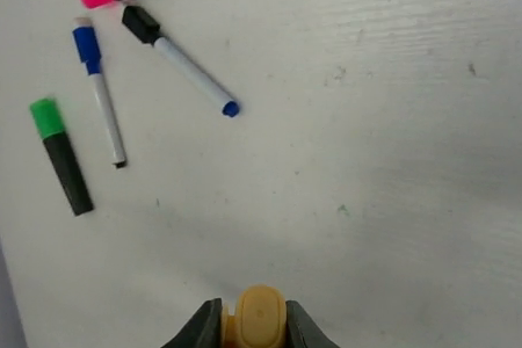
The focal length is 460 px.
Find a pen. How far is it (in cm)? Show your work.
Pixel: (84, 35)
Edge pixels: (79, 19), (125, 165)
Apparent span = √((125 − 79)² + (165 − 19)²) = 153 px
Actual span ≈ 11.1 cm
Distance = focal length × actual span ÷ apparent span = 460 × 11.1 ÷ 153 = 33.4 cm
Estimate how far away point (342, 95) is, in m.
0.215
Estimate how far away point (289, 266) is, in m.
0.269
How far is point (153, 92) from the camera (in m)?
0.307
